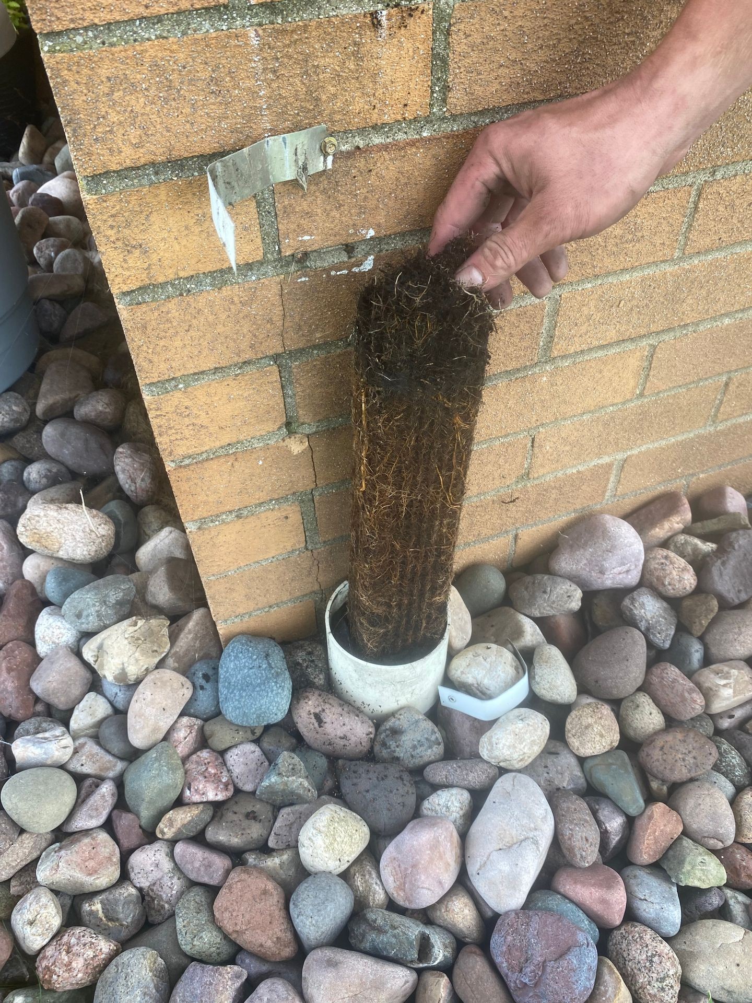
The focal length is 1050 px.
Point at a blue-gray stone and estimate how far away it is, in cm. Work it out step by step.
Location: (153, 784)
Endpoints: (141, 827), (166, 742)
Size in pixels = sqrt((166 - 141)^2 + (827 - 742)^2) = 89 px
Physical size ≈ 7.9 cm
Depth = focal length * physical size / size in pixels = 1050 * 7.9 / 89 = 93.2 cm
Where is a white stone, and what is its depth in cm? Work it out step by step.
Location: (509, 841)
Endpoints: (495, 911), (523, 774)
Size in pixels = sqrt((523 - 495)^2 + (911 - 774)^2) = 140 px
Physical size ≈ 11.9 cm
Depth = focal length * physical size / size in pixels = 1050 * 11.9 / 140 = 89.2 cm
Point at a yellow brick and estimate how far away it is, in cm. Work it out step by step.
Location: (241, 86)
Endpoints: (63, 113), (430, 56)
Size in pixels = sqrt((430 - 63)^2 + (113 - 56)^2) = 371 px
Physical size ≈ 25.1 cm
Depth = focal length * physical size / size in pixels = 1050 * 25.1 / 371 = 71.0 cm
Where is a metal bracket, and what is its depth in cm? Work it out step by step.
Location: (263, 173)
Endpoints: (212, 210), (326, 129)
Size in pixels = sqrt((326 - 212)^2 + (210 - 129)^2) = 140 px
Physical size ≈ 9.7 cm
Depth = focal length * physical size / size in pixels = 1050 * 9.7 / 140 = 72.8 cm
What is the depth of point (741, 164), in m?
0.925
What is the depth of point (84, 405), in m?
1.275
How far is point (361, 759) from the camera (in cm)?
97.9
